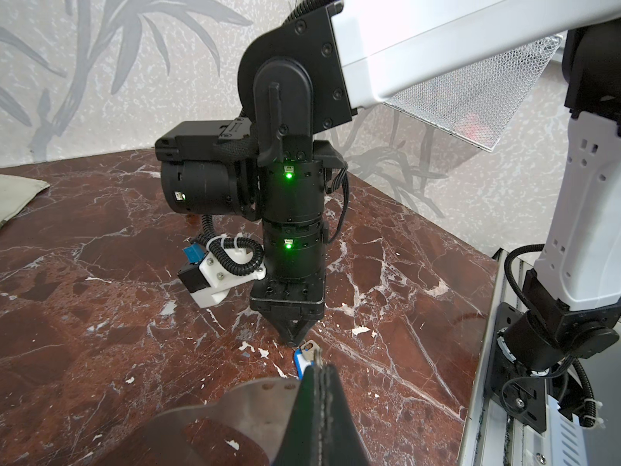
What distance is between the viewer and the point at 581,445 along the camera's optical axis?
0.307 m

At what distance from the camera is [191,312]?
322 millimetres

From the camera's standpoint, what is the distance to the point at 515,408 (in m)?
0.311

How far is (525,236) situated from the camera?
591 millimetres

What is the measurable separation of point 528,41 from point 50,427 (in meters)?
0.432

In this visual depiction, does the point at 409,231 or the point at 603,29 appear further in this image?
the point at 409,231

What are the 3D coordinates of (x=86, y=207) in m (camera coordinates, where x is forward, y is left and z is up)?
(0.407, 0.336, 0.037)

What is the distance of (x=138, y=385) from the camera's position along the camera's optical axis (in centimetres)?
25.6

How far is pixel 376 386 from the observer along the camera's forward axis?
30.6 centimetres

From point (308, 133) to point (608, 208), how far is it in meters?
0.268

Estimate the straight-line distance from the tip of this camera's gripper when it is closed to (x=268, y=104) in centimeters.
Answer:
13.8

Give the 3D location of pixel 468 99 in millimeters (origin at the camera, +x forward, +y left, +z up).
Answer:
(546, -341, 268)

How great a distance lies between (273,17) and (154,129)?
0.414 metres

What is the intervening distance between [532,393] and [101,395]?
1.613 ft

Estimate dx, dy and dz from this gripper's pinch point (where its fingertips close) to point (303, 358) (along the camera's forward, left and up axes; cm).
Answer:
(21.4, 1.2, -8.9)

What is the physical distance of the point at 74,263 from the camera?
1.099 feet

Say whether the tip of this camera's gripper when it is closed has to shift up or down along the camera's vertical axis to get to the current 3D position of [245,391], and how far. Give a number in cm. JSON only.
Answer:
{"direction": "down", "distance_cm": 10.1}

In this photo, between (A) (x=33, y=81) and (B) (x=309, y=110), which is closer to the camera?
(B) (x=309, y=110)

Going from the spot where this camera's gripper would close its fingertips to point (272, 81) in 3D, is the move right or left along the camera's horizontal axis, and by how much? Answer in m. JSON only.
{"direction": "left", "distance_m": 0.025}

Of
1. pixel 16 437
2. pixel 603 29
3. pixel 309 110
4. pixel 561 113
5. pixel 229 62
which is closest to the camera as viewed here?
pixel 309 110

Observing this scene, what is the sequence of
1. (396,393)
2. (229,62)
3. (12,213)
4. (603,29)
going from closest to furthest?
(603,29) < (396,393) < (12,213) < (229,62)

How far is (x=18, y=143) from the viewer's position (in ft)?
1.499

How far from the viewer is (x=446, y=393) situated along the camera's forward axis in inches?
12.59

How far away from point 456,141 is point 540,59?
198 millimetres

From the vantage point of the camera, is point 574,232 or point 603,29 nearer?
point 603,29

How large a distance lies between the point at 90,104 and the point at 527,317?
80.0 cm

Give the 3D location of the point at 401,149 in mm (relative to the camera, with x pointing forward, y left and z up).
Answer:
(702, -251, 214)
